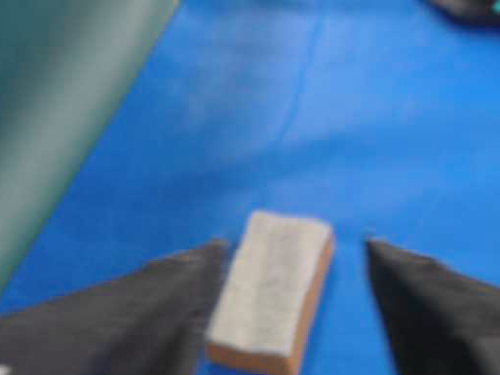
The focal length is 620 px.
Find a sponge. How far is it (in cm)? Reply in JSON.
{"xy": [257, 333], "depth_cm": 34.3}
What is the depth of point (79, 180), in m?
0.502
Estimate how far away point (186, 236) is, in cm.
45.2
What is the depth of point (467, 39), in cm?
58.8
